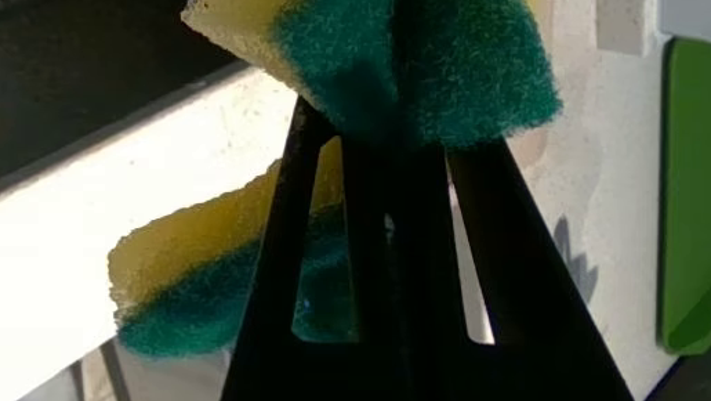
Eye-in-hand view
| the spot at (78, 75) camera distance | 48 cm. |
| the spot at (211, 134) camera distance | 47 cm. |
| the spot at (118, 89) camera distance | 47 cm. |
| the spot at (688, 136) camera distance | 89 cm. |
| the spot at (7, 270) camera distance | 40 cm. |
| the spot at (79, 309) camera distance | 44 cm. |
